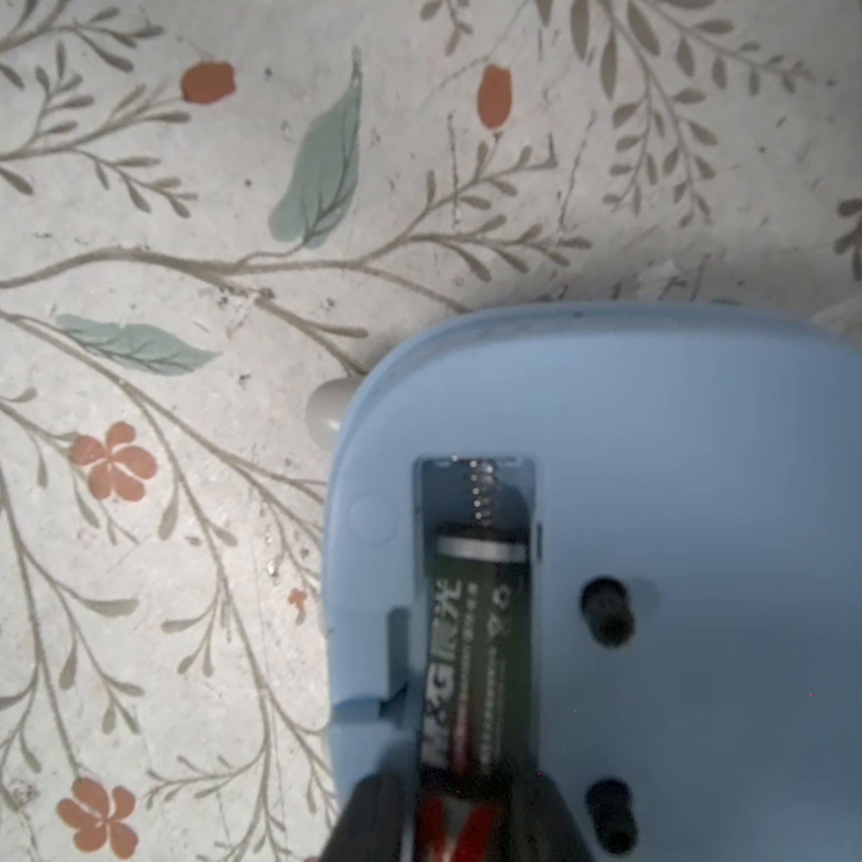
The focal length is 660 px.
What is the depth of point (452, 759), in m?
0.095
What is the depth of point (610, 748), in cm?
9.5
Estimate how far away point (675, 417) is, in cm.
8.6
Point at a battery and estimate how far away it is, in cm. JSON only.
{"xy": [474, 655], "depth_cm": 9.4}
